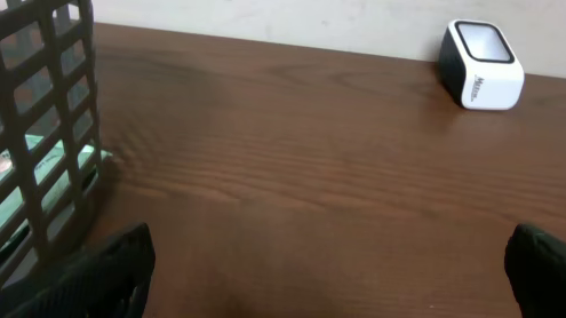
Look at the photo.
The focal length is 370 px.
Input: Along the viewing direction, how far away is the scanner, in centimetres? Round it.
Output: 48
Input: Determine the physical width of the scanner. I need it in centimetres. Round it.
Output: 12
